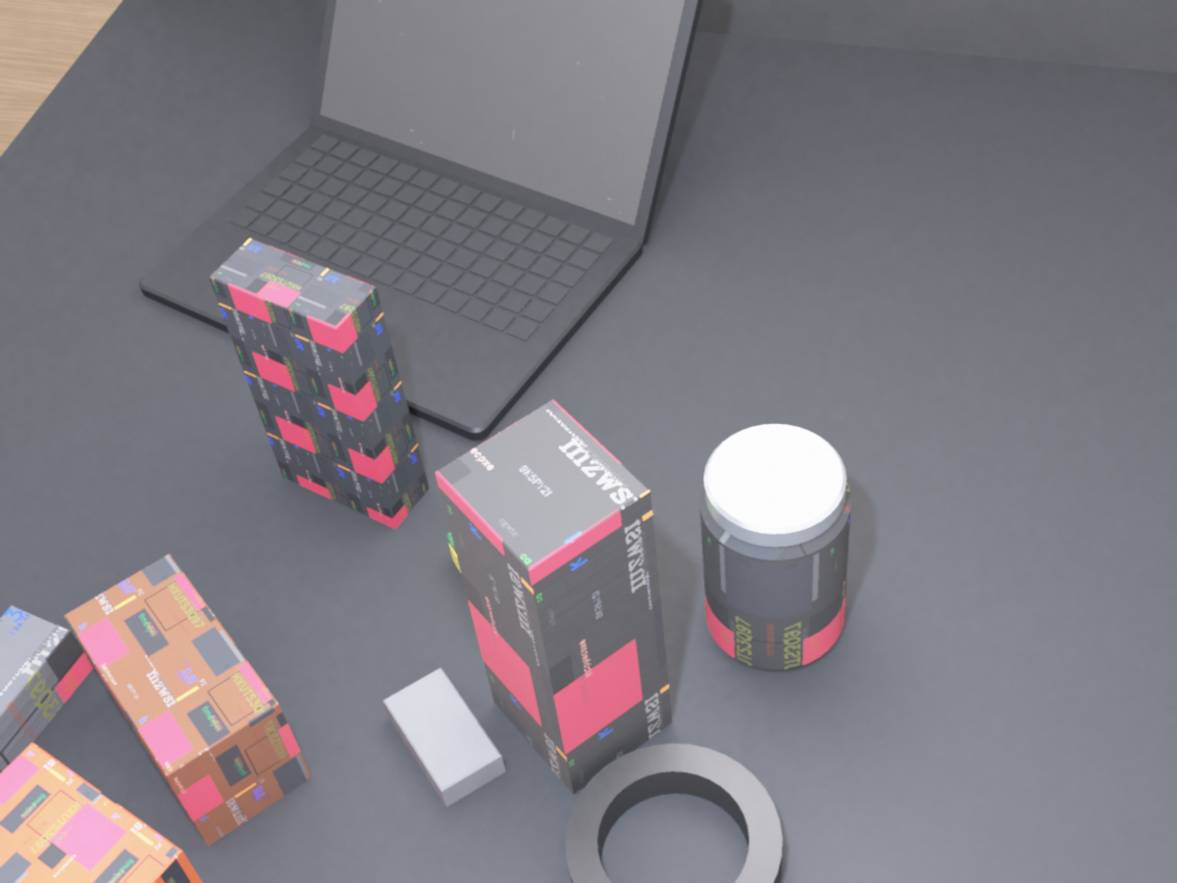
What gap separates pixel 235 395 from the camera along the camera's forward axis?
104.8cm

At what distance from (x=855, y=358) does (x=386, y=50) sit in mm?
424

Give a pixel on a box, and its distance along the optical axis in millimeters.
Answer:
(323,379), 876 millimeters

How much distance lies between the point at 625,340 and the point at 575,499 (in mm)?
359

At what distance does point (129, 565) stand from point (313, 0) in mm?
599

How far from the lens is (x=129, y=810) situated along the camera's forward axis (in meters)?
0.850

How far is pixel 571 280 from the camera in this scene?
3.520ft

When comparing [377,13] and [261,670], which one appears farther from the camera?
[377,13]

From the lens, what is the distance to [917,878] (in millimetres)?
785

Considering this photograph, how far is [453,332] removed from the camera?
1052mm

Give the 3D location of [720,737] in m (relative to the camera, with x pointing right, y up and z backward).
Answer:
(0.071, -0.159, -0.847)

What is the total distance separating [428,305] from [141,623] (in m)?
0.328

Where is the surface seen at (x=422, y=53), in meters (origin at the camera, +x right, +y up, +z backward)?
(-0.121, 0.283, -1.148)

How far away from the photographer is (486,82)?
1126 mm

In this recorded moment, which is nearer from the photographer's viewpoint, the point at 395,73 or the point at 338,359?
the point at 338,359

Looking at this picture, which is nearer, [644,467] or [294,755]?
[294,755]

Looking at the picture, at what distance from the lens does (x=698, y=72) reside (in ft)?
4.048

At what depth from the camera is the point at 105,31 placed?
4.415 feet
